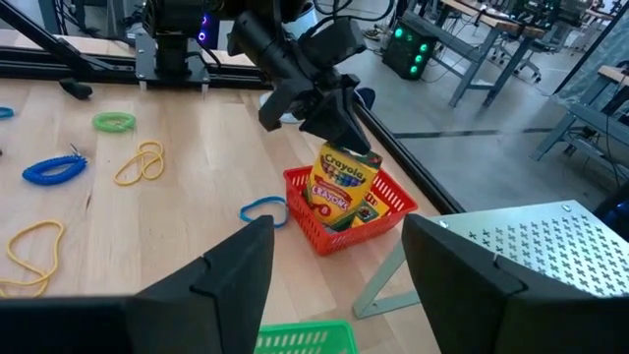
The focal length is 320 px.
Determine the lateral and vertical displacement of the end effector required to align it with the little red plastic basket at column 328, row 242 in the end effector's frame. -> right 7 millimeters, down 149 millimeters
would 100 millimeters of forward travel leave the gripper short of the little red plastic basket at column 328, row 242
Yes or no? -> yes
